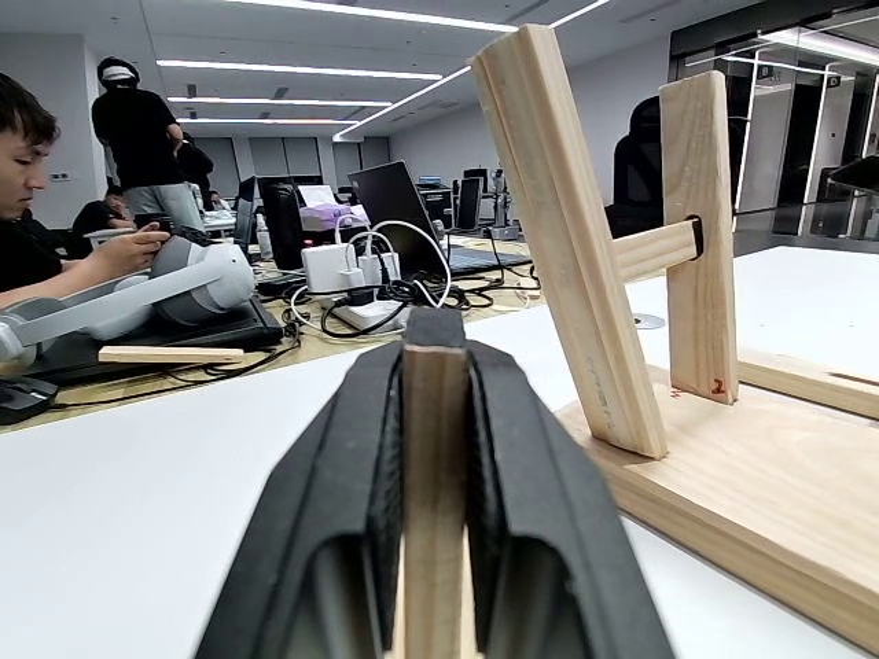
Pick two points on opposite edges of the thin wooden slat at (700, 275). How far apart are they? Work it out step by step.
Actual size ≈ 18.4 cm
Edges: (692, 76), (705, 397)
Size in pixels = sqrt((705 - 692)^2 + (397 - 76)^2) = 321 px
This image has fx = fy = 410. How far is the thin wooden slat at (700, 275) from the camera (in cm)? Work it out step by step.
Depth = focal length * actual size / size in pixels = 410 * 18.4 / 321 = 23.5 cm
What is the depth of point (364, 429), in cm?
6.5
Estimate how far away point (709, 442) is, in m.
0.209
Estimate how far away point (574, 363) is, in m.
0.208
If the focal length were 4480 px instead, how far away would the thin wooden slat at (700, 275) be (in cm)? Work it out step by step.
Depth = focal length * actual size / size in pixels = 4480 * 18.4 / 321 = 256.8 cm
